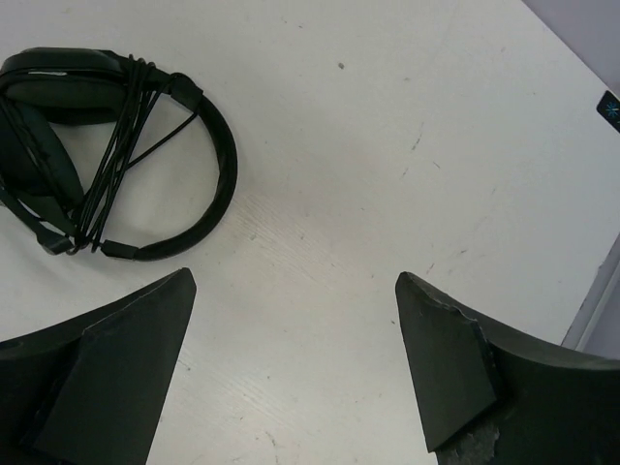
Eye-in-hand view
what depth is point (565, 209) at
17.5 inches

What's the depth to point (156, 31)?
13.7 inches

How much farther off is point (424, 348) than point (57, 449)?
1.8 inches

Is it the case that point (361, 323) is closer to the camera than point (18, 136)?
No

